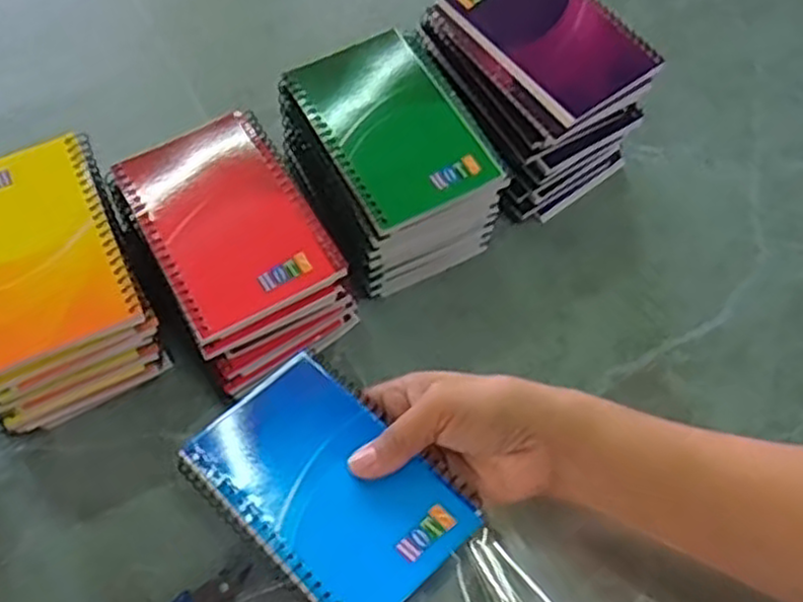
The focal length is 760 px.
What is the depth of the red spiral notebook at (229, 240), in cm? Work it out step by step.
Edge pixels: (181, 136), (275, 311)
Real span: about 11.5 cm
Apparent span = sqrt((275 - 181)^2 + (311 - 136)^2) = 199 px
Distance from the camera = focal length * real span / apparent span = 760 * 11.5 / 199 = 43.9 cm
